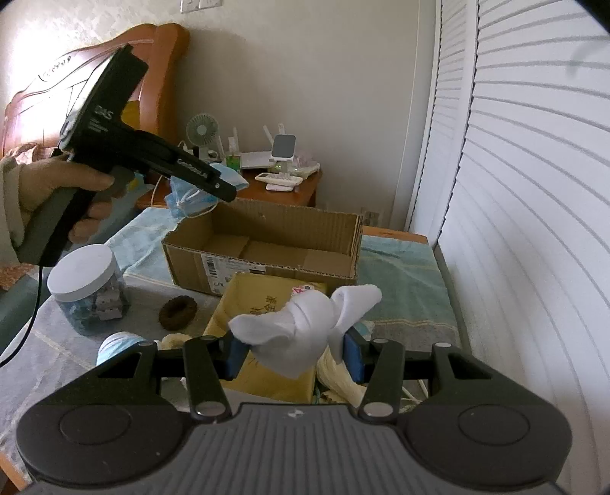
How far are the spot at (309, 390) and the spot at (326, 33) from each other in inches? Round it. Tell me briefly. About 39 inches, straight-line.
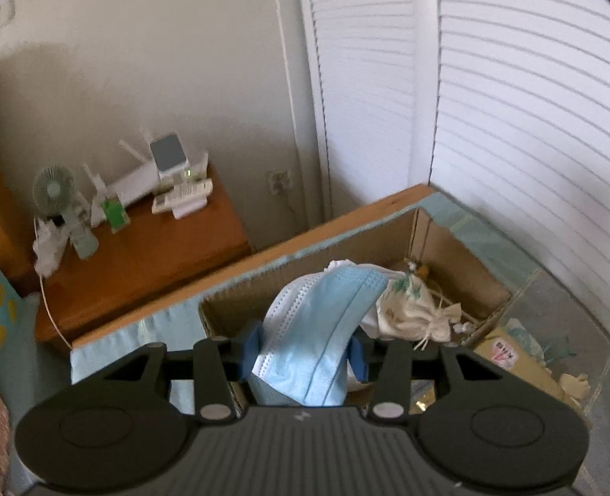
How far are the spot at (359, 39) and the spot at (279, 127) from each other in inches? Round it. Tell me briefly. About 15 inches, straight-line.
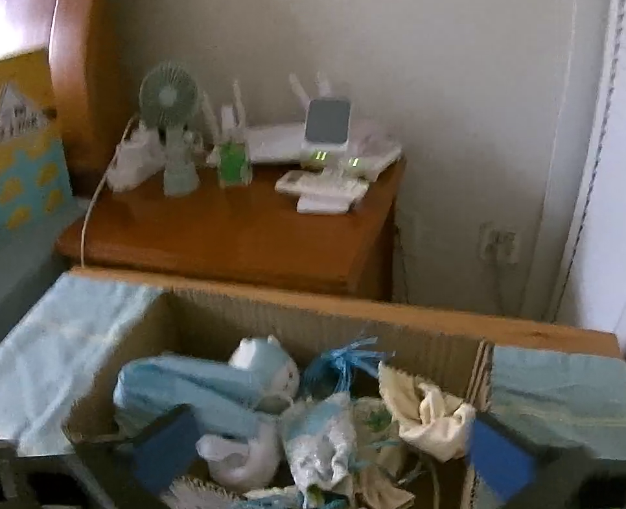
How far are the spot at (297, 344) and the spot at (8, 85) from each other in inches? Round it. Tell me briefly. About 28 inches, straight-line.
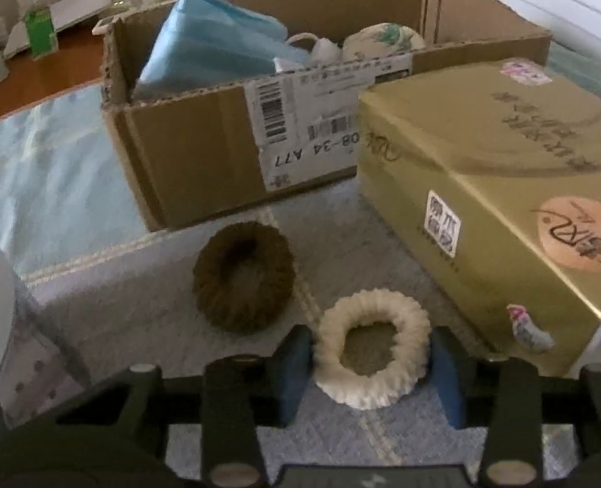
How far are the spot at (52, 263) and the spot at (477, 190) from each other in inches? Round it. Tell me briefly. About 8 inches, straight-line.
